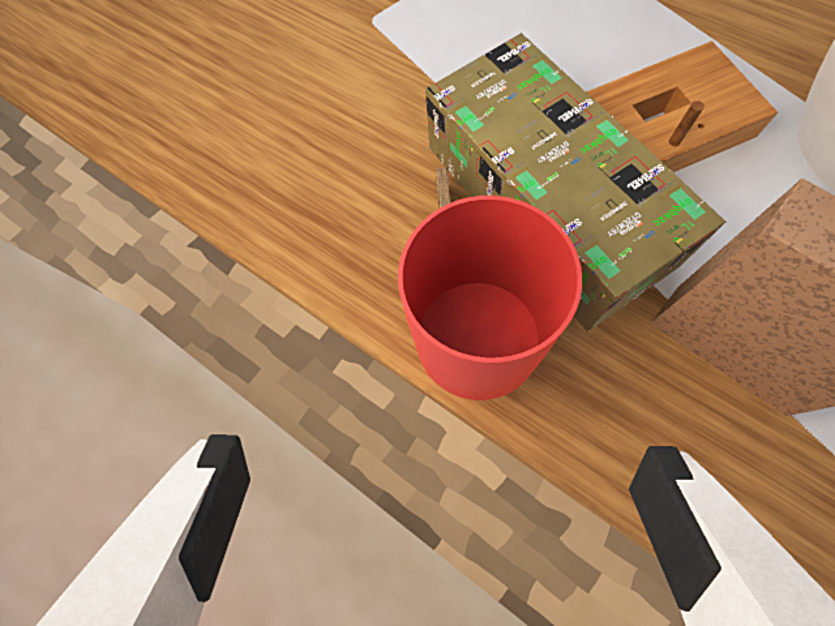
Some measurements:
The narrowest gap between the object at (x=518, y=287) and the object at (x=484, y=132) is 0.9 in.
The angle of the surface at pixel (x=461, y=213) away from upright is 0°.
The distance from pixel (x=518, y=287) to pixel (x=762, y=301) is 6.3 in.
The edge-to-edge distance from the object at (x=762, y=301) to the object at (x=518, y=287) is 3.4 in.
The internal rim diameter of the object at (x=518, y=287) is 3.9 in.
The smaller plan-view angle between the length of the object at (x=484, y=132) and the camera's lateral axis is 56°.
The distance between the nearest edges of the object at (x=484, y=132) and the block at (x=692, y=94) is 0.3 in.
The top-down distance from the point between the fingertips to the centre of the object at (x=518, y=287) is 4.4 in.
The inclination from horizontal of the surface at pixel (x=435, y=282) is 89°.
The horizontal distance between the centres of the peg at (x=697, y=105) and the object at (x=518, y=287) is 9.3 in.
